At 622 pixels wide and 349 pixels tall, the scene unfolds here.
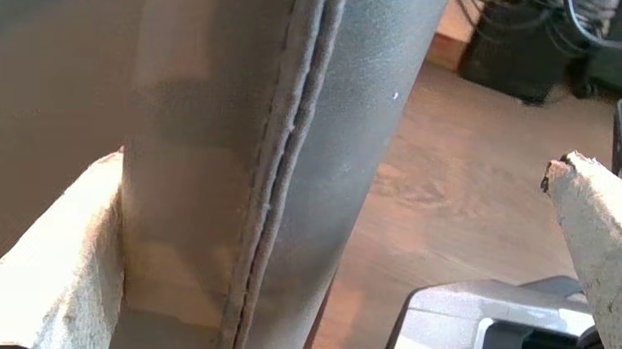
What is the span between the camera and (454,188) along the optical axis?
4.199ft

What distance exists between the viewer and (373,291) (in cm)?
98.2

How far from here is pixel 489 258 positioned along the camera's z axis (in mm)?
1121

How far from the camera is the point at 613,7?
1402 mm

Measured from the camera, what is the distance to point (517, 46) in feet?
4.842

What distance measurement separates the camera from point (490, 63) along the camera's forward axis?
60.13 inches

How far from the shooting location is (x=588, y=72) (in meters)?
1.500

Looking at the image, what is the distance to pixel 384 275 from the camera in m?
1.018

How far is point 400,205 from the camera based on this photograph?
1.187 m

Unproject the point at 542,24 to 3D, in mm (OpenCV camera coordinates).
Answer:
(610, -396, 1423)
